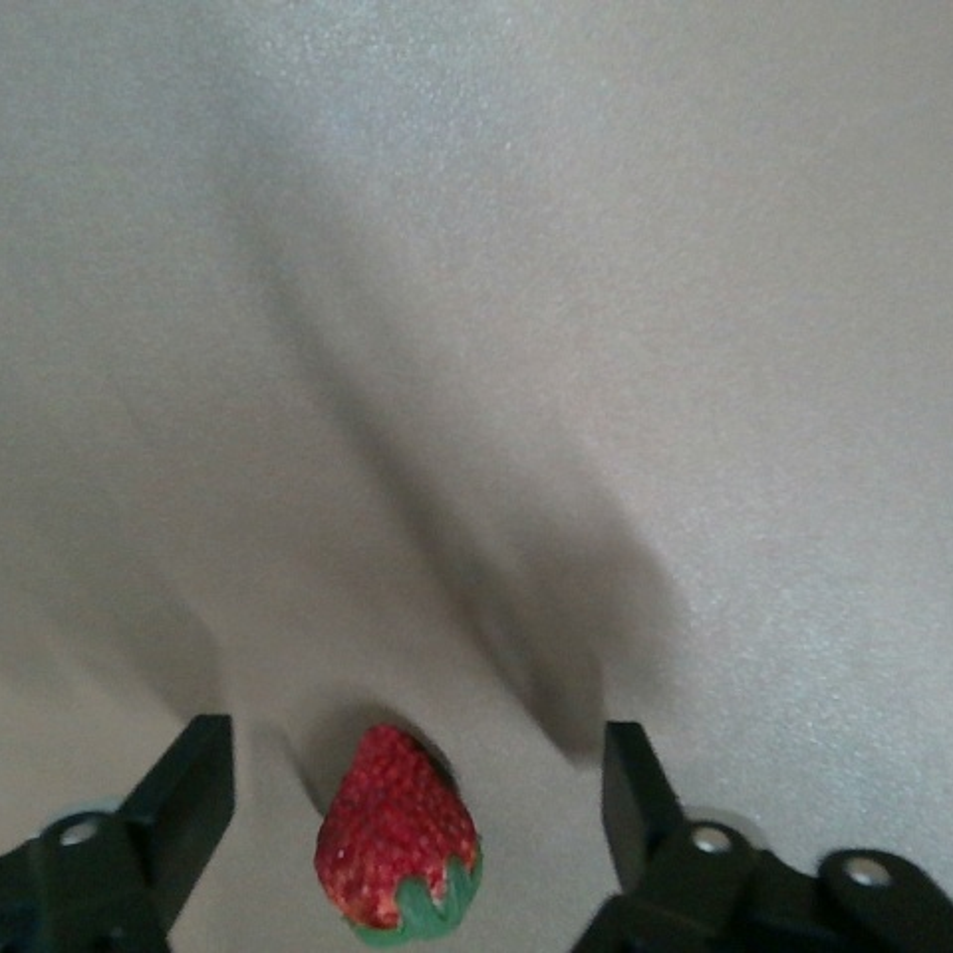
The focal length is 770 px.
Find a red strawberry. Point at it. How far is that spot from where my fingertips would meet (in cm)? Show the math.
Where the fingertips would meet: pixel (418, 775), depth: about 16.4 cm
Red strawberry: pixel (396, 844), depth: about 14.4 cm
Forward = object depth - fingertip depth = 14.4 - 16.4 = -2.0 cm
Right of the fingertips: about -0.3 cm
Down from the fingertips: about 0.5 cm
Distance = sqrt(forward^2 + right^2 + down^2) = sqrt((-2.0)^2 + (-0.3)^2 + 0.5^2) = 2.1 cm
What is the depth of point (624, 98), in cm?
14.0
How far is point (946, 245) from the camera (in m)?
0.14
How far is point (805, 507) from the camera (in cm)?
14.9
